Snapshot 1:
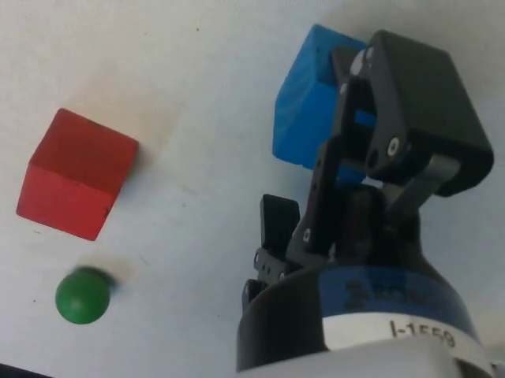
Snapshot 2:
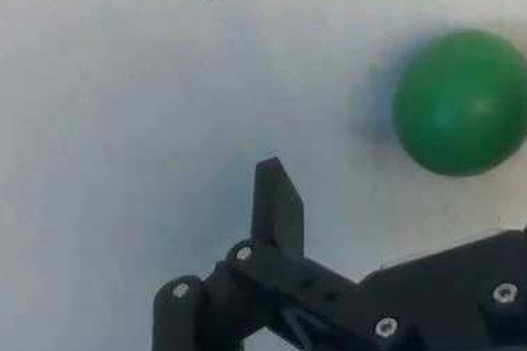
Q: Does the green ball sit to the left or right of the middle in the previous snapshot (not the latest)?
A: left
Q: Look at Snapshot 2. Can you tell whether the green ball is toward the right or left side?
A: right
